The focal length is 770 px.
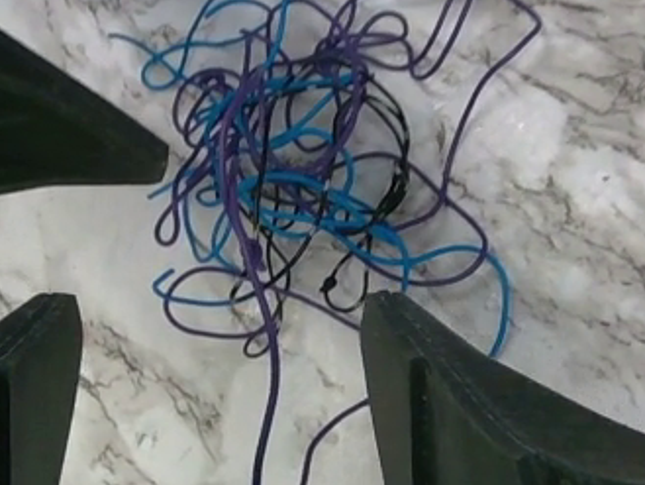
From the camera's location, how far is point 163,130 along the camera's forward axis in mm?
307

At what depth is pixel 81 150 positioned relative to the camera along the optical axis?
179mm

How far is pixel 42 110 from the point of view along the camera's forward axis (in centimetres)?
16.7

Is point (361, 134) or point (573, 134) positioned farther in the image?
point (361, 134)

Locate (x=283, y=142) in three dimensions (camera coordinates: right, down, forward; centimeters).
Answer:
(-1.4, -3.5, 26.8)

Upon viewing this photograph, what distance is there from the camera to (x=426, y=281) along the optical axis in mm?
252

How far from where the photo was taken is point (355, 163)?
27.1cm

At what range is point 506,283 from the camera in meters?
0.243

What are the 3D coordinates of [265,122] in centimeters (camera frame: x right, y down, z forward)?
(-2.0, -4.2, 26.7)

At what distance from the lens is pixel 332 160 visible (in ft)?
0.883

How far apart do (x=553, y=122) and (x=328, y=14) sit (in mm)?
93

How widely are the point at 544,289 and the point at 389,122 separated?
7.6cm

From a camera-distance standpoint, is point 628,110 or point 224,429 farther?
point 224,429

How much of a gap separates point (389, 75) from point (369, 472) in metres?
0.134

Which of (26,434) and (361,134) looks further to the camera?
(361,134)

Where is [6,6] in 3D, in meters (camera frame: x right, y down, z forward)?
(-0.154, -0.115, 0.358)

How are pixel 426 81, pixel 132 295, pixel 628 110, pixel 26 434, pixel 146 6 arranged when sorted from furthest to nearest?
1. pixel 146 6
2. pixel 132 295
3. pixel 426 81
4. pixel 628 110
5. pixel 26 434

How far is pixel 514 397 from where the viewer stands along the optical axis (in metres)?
0.093

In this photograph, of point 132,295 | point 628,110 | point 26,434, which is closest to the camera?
point 26,434

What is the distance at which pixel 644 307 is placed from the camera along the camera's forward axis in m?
0.228

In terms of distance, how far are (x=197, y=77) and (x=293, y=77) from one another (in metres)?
0.045

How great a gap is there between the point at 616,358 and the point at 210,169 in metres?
0.150
